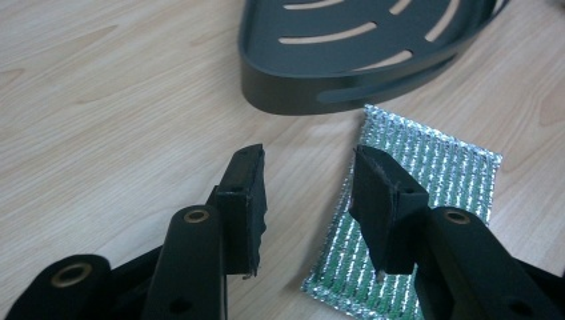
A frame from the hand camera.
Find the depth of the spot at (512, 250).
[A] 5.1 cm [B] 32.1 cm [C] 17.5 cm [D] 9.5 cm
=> [C]
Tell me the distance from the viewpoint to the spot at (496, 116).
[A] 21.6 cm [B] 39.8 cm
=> [A]
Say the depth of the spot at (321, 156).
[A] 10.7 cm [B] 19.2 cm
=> [B]
